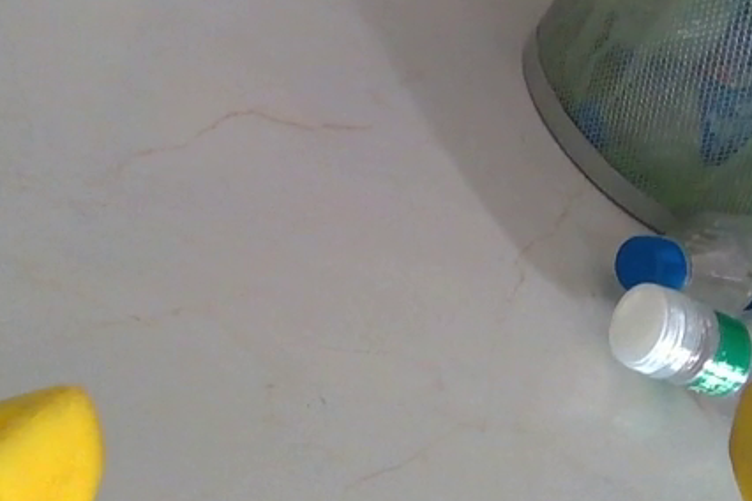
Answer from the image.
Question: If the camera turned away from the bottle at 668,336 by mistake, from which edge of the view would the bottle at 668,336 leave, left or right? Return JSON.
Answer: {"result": "right"}

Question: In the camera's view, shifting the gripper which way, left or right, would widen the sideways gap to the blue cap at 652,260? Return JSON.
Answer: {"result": "left"}

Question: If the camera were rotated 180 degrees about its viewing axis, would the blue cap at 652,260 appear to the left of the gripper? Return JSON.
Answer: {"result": "yes"}

